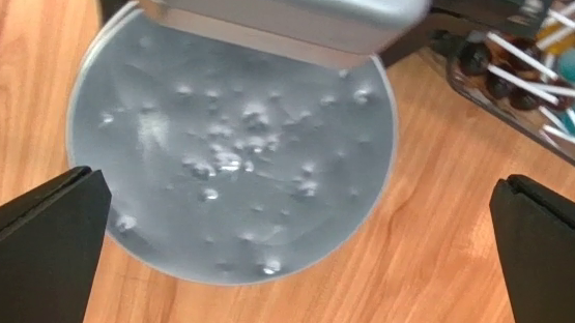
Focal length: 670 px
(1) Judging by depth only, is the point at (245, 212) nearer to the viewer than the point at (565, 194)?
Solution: Yes
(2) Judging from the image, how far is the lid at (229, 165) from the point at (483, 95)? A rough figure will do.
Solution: 149 mm
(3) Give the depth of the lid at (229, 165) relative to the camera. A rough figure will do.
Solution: 172 mm
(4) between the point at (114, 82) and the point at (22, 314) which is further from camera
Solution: The point at (114, 82)
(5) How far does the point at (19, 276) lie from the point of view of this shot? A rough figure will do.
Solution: 110 mm
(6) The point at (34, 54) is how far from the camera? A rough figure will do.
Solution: 254 mm
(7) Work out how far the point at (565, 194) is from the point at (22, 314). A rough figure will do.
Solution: 266 mm
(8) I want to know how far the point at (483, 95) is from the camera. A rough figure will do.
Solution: 281 mm
